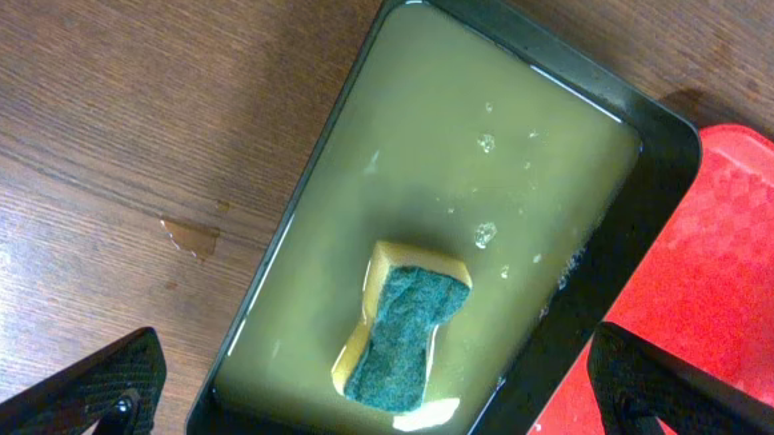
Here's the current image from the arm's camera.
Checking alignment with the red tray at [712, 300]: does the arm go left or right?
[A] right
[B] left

[A]

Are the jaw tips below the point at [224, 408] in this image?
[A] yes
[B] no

[B]

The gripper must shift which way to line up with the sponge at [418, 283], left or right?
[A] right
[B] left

[A]

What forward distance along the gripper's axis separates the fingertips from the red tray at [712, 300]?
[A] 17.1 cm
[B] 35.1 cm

[A]

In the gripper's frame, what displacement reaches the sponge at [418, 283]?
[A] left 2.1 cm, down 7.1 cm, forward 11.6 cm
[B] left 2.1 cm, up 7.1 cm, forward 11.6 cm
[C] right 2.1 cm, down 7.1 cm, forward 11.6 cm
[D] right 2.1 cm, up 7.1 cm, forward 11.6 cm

[C]

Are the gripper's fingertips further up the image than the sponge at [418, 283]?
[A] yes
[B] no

[B]

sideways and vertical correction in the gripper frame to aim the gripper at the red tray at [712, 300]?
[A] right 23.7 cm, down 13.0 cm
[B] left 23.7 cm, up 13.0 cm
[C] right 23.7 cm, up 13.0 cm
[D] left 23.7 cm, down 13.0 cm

[A]

